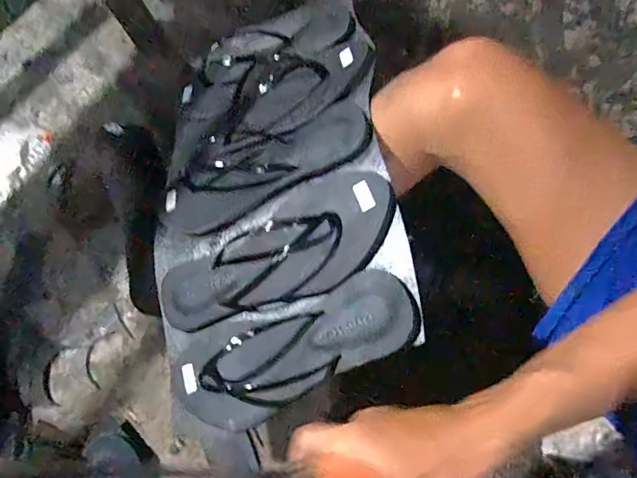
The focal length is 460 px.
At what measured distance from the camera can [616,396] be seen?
0.291 m

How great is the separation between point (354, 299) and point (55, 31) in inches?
23.37

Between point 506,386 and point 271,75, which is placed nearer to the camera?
point 506,386

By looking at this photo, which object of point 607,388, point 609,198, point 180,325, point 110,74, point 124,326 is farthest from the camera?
point 110,74

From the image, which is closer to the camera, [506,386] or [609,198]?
[506,386]

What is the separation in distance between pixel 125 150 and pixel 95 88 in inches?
7.03

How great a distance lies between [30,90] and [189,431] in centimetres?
50.5

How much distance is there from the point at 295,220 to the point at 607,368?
10.18 inches

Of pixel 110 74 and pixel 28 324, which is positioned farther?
pixel 110 74

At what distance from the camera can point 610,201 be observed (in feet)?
1.199

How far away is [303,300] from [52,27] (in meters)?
0.564

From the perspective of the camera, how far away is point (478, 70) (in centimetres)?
36.8

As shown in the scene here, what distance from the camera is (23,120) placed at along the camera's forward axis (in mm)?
619

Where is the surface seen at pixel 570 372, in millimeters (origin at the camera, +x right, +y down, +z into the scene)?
(164, 87, 298)

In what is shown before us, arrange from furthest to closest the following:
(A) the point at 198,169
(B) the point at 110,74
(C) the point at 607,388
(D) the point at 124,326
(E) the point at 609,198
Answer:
1. (B) the point at 110,74
2. (D) the point at 124,326
3. (A) the point at 198,169
4. (E) the point at 609,198
5. (C) the point at 607,388

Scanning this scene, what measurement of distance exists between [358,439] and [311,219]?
0.183 meters

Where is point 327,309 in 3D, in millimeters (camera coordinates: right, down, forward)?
(7, 59, 379)

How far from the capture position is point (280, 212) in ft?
1.385

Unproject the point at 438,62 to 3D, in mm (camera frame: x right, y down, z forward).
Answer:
(104, -152, 394)

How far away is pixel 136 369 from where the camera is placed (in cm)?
54.7

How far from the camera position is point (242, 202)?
1.483ft

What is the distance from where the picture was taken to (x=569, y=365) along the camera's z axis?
30.0 cm

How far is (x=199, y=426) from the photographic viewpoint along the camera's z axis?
533mm
